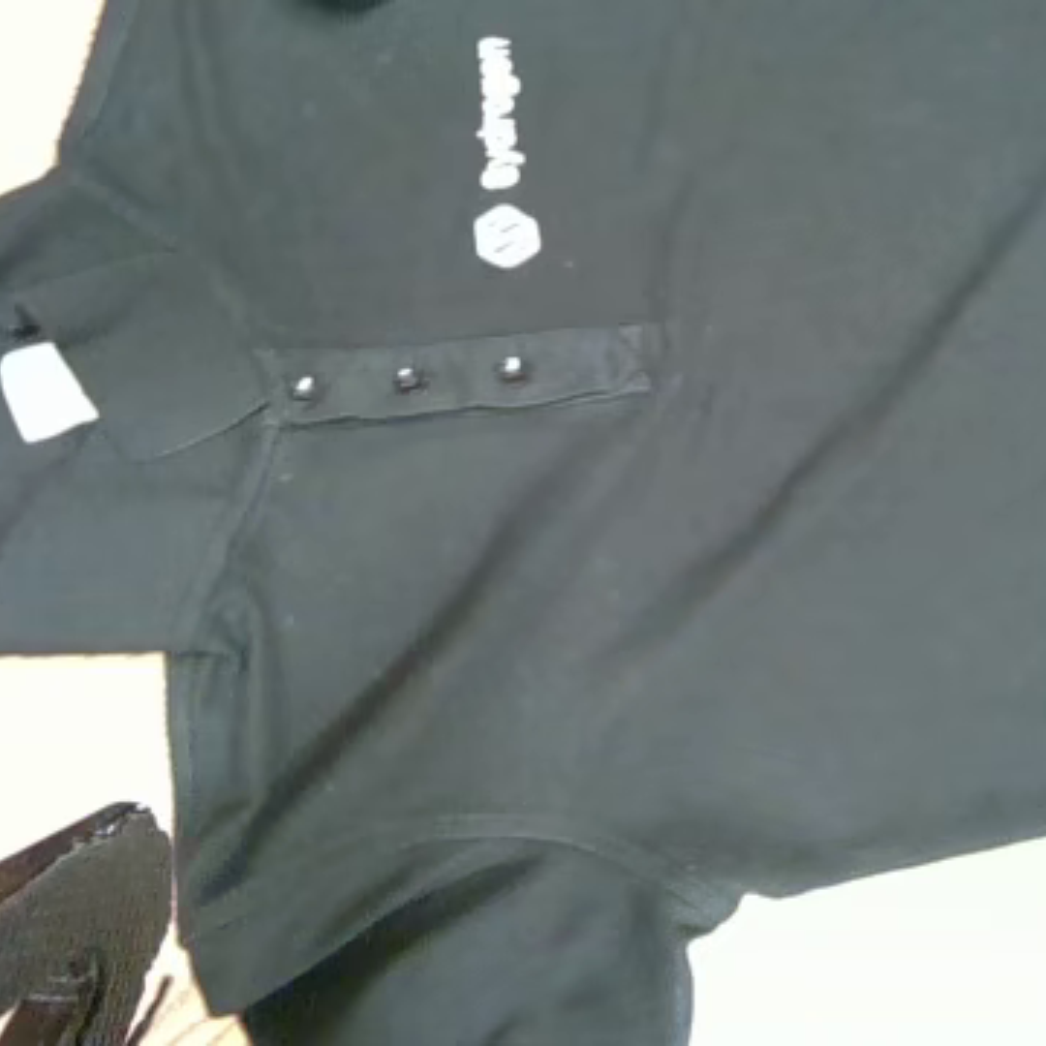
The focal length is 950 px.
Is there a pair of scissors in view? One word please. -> No
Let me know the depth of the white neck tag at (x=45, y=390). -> The distance from the camera to the white neck tag at (x=45, y=390) comes out to 13.1 inches.
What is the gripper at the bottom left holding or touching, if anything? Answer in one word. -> Nothing
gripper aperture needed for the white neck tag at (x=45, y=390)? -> The real width of the white neck tag at (x=45, y=390) is roughly 1.0 inches.
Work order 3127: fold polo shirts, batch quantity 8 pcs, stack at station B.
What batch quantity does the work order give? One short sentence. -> The batch quantity is 8 pcs.
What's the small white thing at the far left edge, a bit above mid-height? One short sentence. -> It's a white tag at the neck of the shirt.
